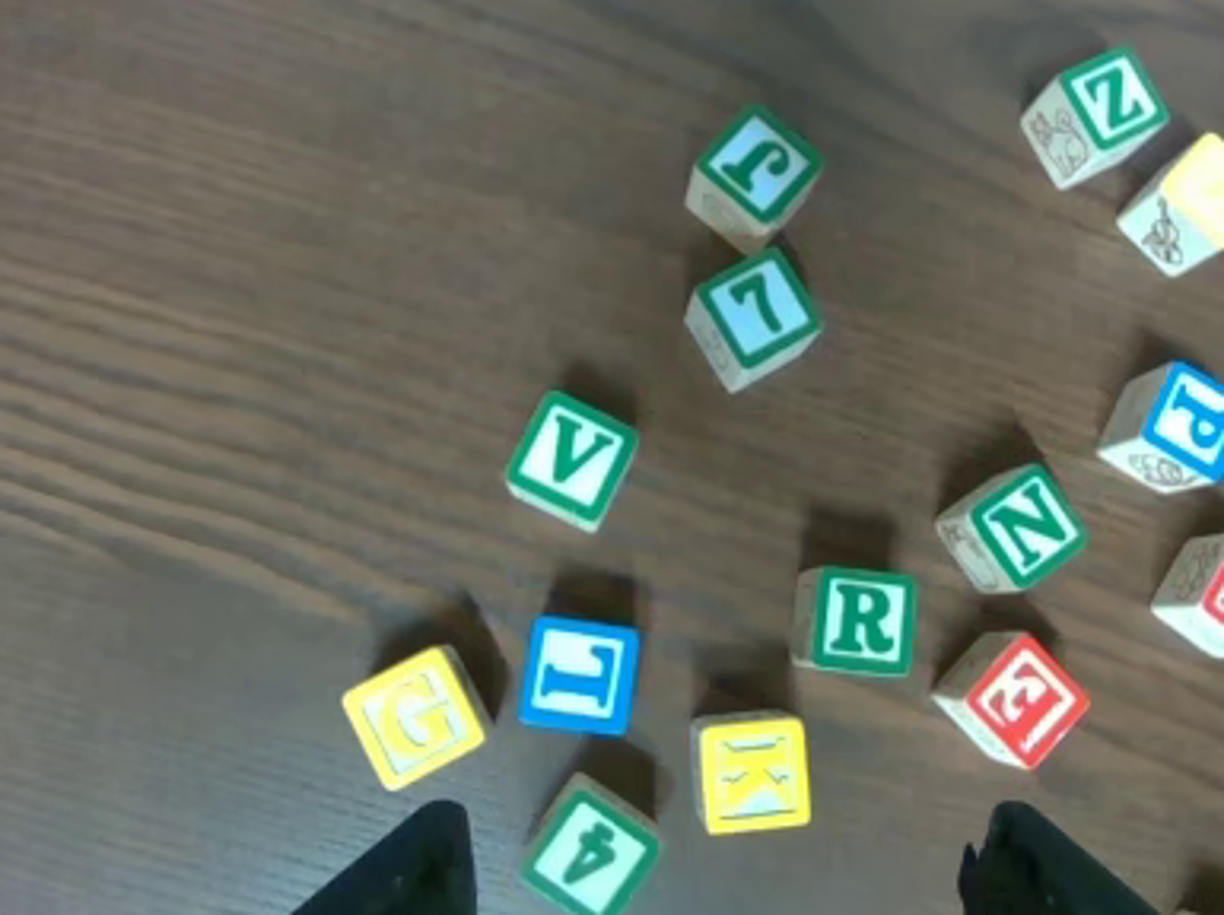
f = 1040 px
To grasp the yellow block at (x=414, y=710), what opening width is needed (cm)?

3.3 centimetres

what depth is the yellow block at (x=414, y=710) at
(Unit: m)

0.283 metres

